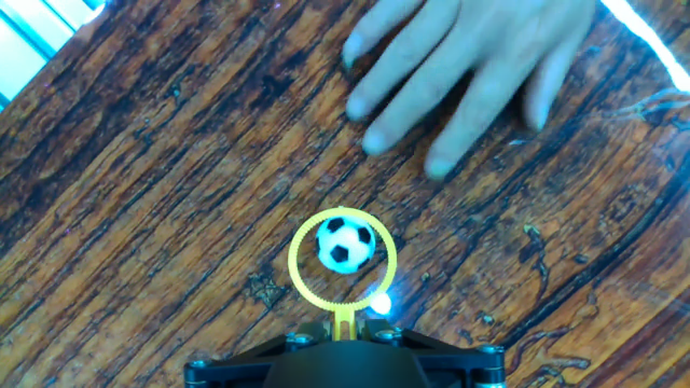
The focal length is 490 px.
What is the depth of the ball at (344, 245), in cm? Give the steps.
True span ≈ 3.2 cm
Endpoints: (317, 245), (374, 245)
Span in the image = 374 - 317 = 57 px
Distance = focal length * true span / span in the image = 490 * 3.2 / 57 = 27.5 cm
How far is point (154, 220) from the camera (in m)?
0.292
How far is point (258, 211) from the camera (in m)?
0.297
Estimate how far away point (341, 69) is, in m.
0.293
